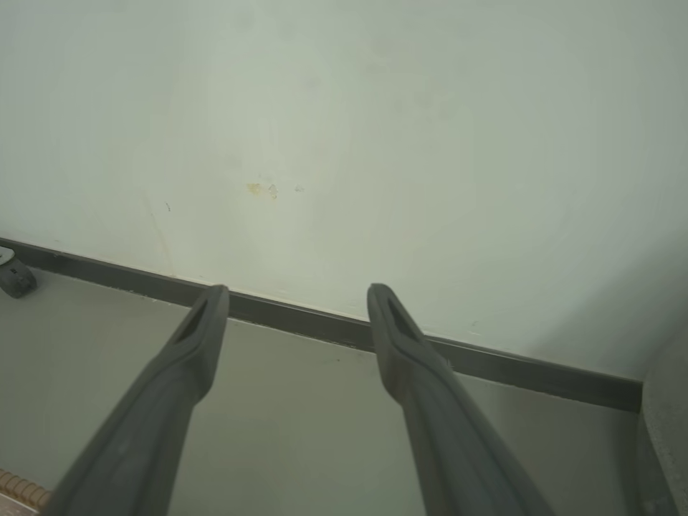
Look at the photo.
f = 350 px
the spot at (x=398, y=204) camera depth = 331 mm.
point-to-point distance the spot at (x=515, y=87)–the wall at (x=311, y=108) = 151 mm.
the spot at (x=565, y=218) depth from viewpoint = 300 mm.
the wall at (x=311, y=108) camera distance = 301 mm.
